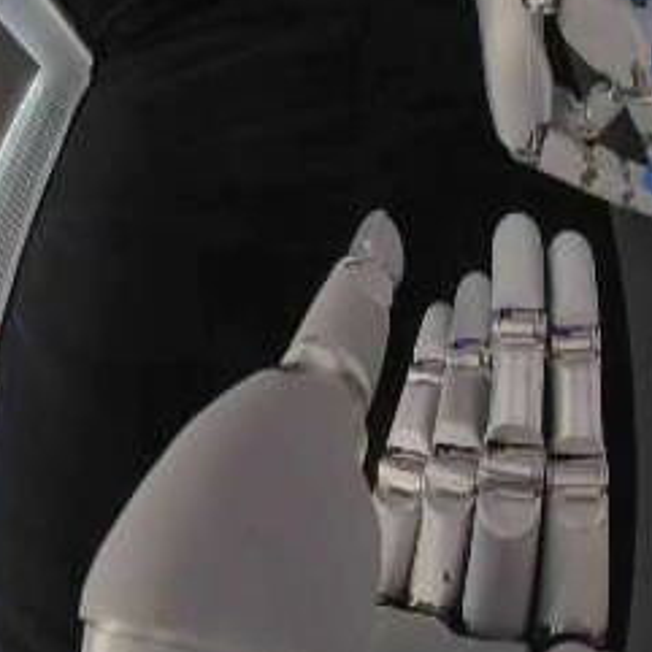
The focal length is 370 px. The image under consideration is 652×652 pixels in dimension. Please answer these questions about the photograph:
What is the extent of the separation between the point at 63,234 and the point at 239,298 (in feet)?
2.588

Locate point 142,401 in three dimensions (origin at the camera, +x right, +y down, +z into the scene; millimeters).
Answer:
(-387, 119, 706)

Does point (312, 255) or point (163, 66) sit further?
point (163, 66)

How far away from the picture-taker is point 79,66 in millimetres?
1295

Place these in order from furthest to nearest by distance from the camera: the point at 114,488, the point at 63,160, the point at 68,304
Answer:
the point at 63,160 > the point at 68,304 > the point at 114,488

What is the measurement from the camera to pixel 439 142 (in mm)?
653

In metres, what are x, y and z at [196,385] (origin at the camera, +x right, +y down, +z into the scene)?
(-0.249, 0.087, 0.670)

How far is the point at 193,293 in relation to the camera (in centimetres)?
74.1

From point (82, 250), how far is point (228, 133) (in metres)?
0.516

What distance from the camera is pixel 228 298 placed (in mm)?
706

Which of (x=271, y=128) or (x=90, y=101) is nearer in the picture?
(x=271, y=128)

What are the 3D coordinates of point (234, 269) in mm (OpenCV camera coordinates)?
(-184, -94, 726)

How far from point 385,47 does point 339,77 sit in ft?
0.420

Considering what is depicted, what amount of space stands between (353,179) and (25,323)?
108.1 centimetres

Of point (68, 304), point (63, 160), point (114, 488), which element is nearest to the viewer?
point (114, 488)

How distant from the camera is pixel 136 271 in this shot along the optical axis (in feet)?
2.709

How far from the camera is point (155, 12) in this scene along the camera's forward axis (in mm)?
1206

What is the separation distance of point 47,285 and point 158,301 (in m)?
0.548

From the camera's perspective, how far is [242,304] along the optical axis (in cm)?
69.2

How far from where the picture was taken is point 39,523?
71.6 cm

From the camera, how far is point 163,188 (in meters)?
0.890

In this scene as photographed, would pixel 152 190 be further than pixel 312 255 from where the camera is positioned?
Yes

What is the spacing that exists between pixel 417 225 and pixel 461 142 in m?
0.173
